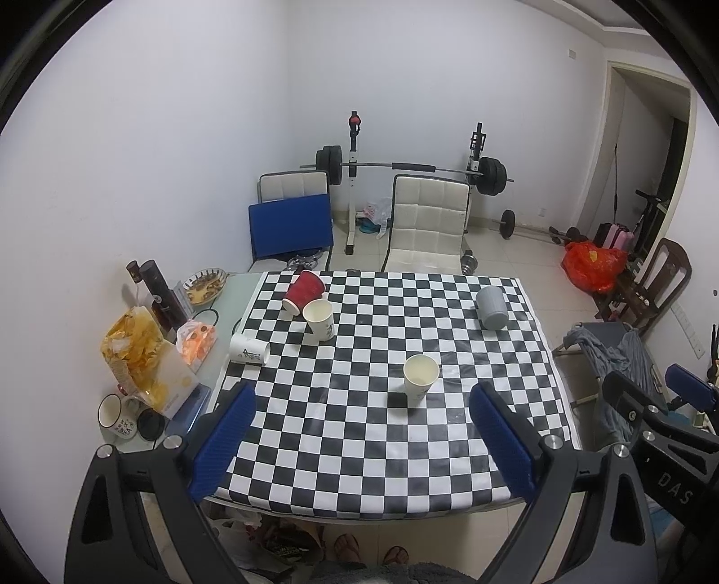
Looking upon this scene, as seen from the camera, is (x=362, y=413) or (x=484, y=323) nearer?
(x=362, y=413)

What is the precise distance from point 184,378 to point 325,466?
0.373 m

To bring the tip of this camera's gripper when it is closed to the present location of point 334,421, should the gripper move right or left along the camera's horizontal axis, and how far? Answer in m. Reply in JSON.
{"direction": "left", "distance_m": 0.054}

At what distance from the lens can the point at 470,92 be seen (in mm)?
1652

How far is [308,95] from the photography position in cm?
173.4

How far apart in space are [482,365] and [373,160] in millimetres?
2060

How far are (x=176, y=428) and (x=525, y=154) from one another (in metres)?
2.994

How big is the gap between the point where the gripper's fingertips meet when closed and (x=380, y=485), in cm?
44.7

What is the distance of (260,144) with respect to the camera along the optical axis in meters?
1.337

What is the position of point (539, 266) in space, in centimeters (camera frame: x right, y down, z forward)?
(165.9, -33.8, 216.1)

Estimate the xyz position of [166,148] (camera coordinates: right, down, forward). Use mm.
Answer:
(-605, -482, 607)

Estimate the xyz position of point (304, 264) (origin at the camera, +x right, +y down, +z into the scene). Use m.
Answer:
(-0.288, -0.197, 1.413)

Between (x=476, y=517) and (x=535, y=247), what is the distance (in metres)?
2.514

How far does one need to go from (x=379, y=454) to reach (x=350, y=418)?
0.100 metres

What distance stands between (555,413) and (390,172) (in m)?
2.193

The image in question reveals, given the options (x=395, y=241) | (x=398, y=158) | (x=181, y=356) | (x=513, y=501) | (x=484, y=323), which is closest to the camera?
(x=513, y=501)

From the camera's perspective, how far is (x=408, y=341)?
0.696m

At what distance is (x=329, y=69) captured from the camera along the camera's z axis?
5.184 ft

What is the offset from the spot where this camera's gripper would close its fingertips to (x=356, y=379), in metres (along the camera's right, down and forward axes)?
(-0.007, 0.142, 0.490)

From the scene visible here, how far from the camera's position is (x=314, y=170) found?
55.22 inches

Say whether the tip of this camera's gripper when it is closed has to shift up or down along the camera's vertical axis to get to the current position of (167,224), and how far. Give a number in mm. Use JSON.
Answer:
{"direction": "up", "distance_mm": 286}

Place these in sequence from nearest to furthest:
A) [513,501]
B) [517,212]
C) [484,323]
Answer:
[513,501] < [484,323] < [517,212]

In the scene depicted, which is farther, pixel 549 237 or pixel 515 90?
pixel 549 237

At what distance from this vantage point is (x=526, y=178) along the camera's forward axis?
2.153 metres

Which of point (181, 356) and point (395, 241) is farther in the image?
point (395, 241)

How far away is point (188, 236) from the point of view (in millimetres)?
834

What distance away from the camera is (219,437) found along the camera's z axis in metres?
0.082
